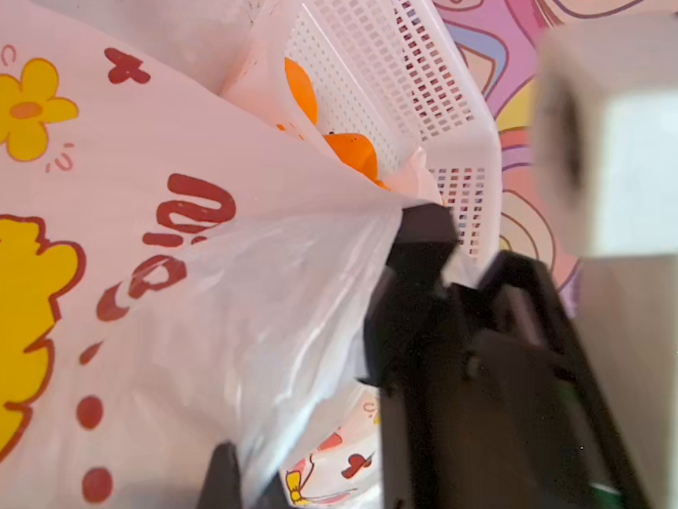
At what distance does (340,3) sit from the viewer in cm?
53.2

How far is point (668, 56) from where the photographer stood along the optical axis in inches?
3.48

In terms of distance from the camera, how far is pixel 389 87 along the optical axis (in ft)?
1.997

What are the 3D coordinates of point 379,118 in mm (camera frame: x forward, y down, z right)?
(639, -154, 45)

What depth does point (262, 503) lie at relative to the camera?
0.083 m

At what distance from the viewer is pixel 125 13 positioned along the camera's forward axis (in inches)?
13.72

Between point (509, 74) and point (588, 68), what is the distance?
2.280ft

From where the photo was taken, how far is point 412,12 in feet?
1.773

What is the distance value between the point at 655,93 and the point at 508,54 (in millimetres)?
706

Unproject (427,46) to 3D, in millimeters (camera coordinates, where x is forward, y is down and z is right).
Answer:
(569, -209, 91)

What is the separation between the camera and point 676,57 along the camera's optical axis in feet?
0.288

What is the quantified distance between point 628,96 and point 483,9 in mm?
728

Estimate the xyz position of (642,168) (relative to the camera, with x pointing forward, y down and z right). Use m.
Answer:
(0.087, -0.013, 0.043)

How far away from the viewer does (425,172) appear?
2.129ft

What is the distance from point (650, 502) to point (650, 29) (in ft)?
0.274

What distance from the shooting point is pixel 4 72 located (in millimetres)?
178
